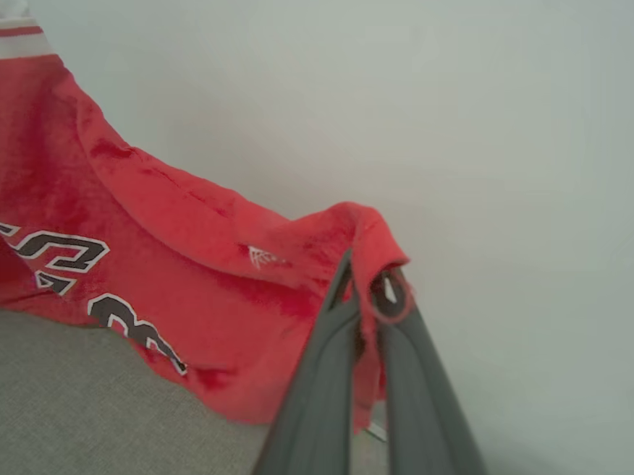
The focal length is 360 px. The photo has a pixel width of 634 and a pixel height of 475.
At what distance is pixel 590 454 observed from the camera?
1.075 feet

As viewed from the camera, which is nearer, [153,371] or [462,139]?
[462,139]

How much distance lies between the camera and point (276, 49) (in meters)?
0.282

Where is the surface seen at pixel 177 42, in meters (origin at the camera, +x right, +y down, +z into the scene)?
(-0.123, -0.174, 0.328)

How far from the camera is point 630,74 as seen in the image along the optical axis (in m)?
0.176

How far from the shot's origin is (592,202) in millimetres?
218

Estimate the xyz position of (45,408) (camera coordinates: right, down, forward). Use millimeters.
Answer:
(-184, 117, 257)

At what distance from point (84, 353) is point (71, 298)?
0.150 ft

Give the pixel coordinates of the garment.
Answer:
(119, 218)

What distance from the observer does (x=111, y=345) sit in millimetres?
306

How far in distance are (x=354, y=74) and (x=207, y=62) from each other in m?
0.142

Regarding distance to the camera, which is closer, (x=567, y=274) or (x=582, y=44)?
(x=582, y=44)

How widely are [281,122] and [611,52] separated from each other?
240 millimetres

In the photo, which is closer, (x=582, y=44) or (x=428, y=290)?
(x=582, y=44)

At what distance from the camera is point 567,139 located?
20.8 cm

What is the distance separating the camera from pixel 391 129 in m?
0.266

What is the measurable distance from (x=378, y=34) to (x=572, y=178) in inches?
6.47

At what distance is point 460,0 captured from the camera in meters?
0.203
